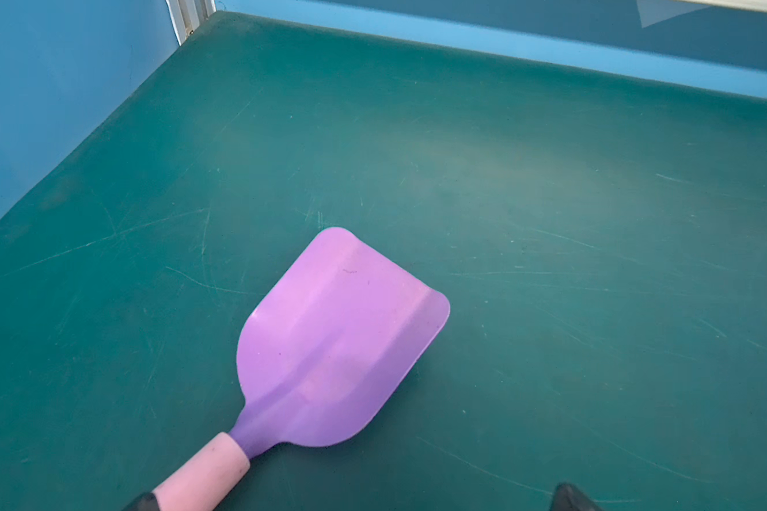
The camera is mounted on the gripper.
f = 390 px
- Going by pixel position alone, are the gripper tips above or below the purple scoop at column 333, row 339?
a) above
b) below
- b) below
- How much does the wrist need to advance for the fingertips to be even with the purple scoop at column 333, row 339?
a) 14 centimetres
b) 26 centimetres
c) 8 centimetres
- c) 8 centimetres
